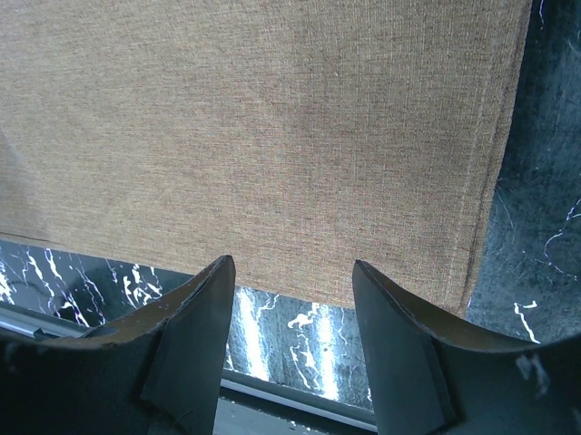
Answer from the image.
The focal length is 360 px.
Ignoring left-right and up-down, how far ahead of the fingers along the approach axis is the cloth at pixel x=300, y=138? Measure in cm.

8.4 centimeters

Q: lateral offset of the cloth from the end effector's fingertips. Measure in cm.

right by 0.5 centimeters

